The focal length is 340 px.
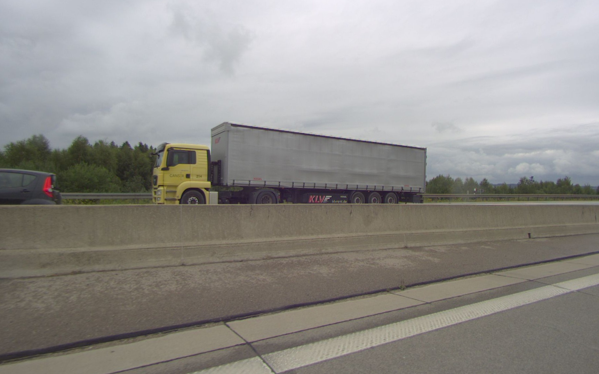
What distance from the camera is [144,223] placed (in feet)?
17.7

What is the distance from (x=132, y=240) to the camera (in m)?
5.23

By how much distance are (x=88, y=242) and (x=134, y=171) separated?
166 feet

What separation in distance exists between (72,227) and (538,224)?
12.2 meters

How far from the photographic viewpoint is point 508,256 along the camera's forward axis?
7.45 meters

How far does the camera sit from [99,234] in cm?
506

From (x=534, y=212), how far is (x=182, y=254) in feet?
35.1

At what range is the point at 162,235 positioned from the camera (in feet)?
18.0

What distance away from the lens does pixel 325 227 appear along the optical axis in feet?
23.1

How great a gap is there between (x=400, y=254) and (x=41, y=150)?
179ft

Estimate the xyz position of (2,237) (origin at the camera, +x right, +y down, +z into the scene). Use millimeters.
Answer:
(-4000, 659, 4495)

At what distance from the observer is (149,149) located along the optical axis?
180 ft

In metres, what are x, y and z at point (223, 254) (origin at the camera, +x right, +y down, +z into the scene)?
(-1.31, 1.12, 5.84)

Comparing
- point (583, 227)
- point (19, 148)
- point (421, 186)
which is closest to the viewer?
point (583, 227)

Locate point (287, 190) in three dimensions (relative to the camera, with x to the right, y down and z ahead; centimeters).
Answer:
(-60, 18, 1754)

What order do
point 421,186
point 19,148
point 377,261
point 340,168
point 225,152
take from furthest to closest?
point 19,148 → point 421,186 → point 340,168 → point 225,152 → point 377,261

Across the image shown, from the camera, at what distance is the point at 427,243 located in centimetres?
826

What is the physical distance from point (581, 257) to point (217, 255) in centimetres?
786

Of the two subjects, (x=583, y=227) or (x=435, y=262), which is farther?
(x=583, y=227)

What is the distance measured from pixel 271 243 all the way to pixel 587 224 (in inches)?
483

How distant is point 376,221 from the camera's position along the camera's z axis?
7.74 meters

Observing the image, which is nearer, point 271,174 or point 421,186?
point 271,174
